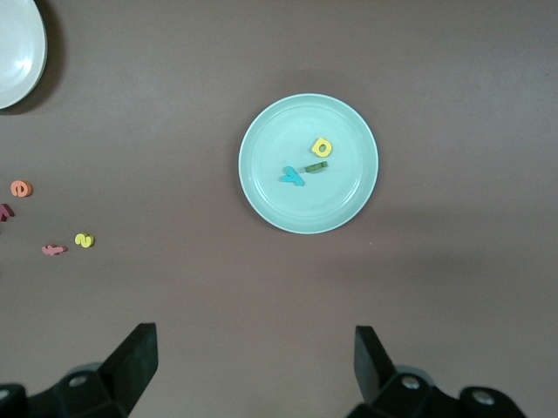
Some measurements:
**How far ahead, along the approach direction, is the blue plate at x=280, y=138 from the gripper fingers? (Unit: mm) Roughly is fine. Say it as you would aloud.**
Three hundred forty-two millimetres.

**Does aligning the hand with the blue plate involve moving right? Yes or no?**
Yes.

